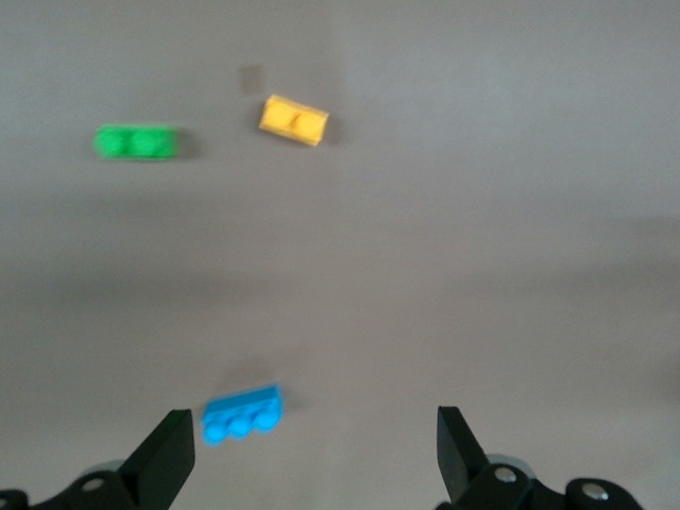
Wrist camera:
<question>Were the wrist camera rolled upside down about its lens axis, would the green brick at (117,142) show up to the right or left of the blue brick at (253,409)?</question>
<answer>right</answer>
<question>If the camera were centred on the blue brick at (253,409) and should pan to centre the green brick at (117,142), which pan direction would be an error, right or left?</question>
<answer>right</answer>
